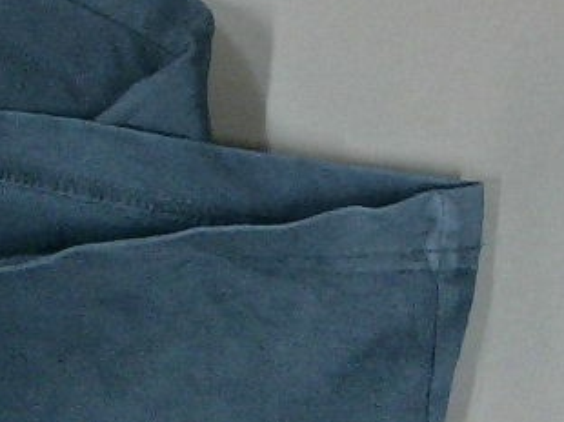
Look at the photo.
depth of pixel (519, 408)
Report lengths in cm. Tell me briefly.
Roughly 23.4cm.
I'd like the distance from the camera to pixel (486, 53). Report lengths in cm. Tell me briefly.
Estimated at 24.1cm.
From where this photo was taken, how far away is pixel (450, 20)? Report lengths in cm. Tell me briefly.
The camera is 24.3cm from pixel (450, 20).
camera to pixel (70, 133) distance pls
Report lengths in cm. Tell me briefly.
Estimated at 25.1cm.
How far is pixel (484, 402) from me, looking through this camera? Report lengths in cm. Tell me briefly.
Estimated at 23.5cm.
